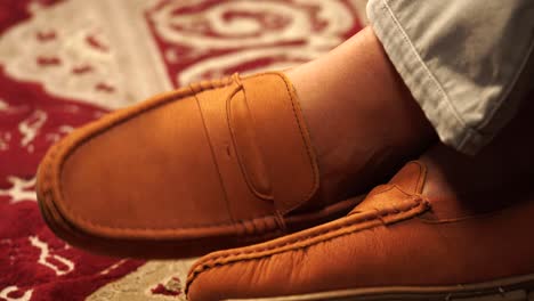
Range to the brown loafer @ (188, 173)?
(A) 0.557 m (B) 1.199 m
A
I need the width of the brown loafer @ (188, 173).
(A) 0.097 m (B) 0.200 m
A
